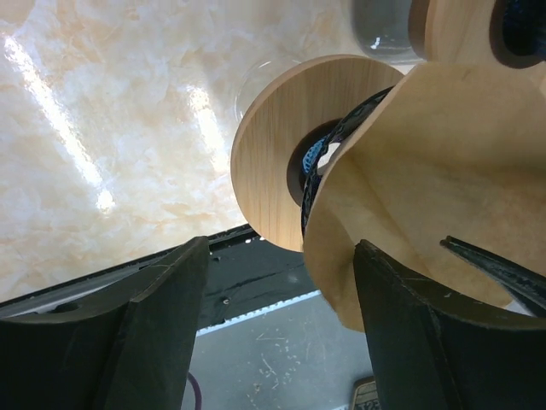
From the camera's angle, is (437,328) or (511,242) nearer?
(437,328)

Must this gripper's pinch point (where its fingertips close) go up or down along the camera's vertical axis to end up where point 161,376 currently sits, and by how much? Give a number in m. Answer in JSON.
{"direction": "down", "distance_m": 0.030}

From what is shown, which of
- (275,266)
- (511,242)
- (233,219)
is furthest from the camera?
(275,266)

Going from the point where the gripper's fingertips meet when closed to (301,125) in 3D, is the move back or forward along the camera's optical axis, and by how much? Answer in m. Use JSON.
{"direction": "forward", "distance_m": 0.021}

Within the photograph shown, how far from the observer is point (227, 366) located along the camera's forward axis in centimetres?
49.2

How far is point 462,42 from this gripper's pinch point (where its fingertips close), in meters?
0.144

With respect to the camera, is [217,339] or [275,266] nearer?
[275,266]

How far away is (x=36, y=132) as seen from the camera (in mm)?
272

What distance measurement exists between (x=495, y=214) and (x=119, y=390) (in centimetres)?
14.4

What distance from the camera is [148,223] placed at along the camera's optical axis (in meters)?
0.343

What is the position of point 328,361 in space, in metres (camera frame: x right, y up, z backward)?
(0.086, -0.261, -0.555)

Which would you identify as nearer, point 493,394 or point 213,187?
point 493,394

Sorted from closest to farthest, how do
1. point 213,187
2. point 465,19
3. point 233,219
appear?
1. point 465,19
2. point 213,187
3. point 233,219

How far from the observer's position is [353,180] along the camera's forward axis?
13.0 cm

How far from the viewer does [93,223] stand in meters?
0.327

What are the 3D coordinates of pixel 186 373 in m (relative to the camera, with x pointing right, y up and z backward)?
(-0.033, -0.061, -0.119)

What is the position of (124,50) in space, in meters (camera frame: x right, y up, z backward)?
(-0.119, 0.121, -0.258)

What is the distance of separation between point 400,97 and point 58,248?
1.165ft

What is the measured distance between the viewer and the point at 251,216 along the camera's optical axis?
194 mm

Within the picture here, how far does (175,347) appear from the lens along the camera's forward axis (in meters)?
0.106

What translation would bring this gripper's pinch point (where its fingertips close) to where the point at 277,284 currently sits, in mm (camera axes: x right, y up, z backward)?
(-1, -82, -278)

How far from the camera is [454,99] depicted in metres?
0.103

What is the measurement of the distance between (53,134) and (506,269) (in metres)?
0.323

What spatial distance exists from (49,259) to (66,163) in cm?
11.2

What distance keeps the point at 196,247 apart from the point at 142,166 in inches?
8.18

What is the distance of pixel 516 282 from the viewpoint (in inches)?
4.50

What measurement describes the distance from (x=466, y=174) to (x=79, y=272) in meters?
0.372
